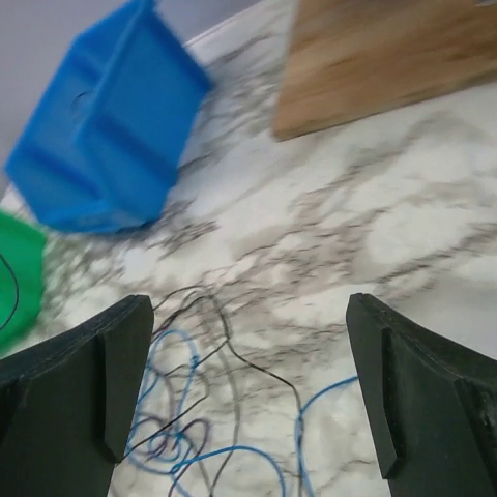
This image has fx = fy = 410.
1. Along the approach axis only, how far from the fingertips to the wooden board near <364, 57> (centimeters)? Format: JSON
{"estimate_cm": 25.6}
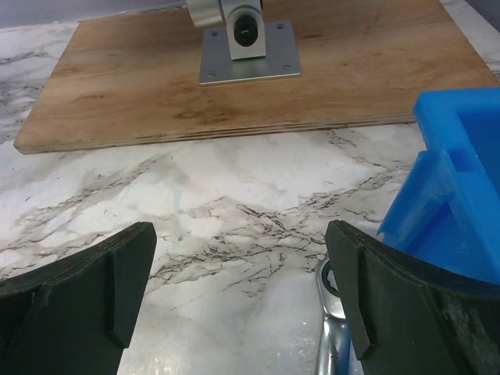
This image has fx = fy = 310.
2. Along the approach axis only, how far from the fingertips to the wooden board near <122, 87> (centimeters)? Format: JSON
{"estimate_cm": 19.9}
